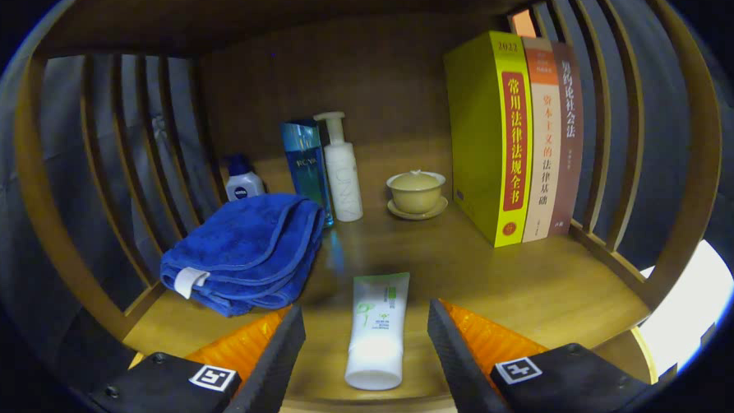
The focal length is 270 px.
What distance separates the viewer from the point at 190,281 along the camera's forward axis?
0.239 metres

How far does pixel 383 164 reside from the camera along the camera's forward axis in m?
0.462

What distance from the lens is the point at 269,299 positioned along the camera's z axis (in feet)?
0.825

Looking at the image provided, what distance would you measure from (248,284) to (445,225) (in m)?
0.288

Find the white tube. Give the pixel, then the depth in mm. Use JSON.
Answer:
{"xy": [377, 332], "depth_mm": 179}

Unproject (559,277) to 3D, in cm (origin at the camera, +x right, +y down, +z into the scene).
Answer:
(21.9, 9.4, 23.9)

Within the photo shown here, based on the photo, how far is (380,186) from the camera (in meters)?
0.477

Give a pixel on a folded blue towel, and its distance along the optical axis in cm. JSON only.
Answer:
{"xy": [245, 248], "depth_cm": 26.8}

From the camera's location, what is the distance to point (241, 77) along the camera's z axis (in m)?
0.395

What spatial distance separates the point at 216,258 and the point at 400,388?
0.235 metres

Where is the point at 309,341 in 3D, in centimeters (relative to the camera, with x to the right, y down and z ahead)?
(-5.3, 14.4, 21.7)

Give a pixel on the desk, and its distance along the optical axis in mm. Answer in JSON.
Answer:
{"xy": [537, 283], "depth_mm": 241}

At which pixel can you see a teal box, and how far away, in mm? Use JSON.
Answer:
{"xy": [306, 163], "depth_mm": 389}

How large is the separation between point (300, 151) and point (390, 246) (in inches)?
7.97

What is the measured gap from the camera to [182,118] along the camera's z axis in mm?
357

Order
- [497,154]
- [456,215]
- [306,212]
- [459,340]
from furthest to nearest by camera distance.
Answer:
[456,215] → [306,212] → [497,154] → [459,340]

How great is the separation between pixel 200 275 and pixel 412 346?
0.766 feet

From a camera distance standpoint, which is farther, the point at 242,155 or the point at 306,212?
the point at 242,155

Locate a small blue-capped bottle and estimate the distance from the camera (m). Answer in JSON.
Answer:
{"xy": [243, 179], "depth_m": 0.428}

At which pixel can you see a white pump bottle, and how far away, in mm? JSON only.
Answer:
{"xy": [341, 167], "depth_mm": 415}

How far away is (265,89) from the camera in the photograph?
1.333 ft

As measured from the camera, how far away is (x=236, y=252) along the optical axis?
0.263m

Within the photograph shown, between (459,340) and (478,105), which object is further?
(478,105)
